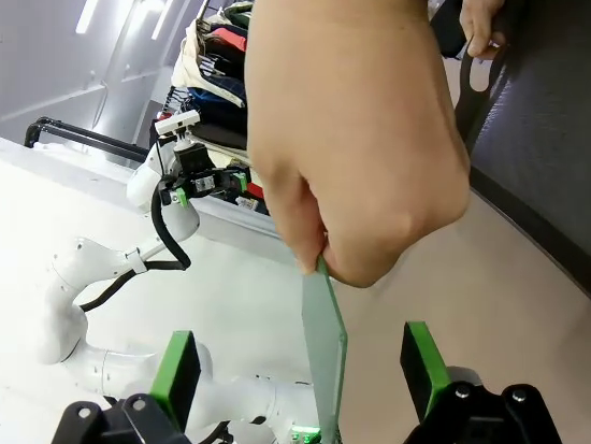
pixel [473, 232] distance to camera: 44 cm.
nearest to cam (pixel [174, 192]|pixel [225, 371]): Pixel [174, 192].
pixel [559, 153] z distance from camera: 31 cm.
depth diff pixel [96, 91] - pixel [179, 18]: -199 cm.
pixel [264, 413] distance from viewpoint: 81 cm.
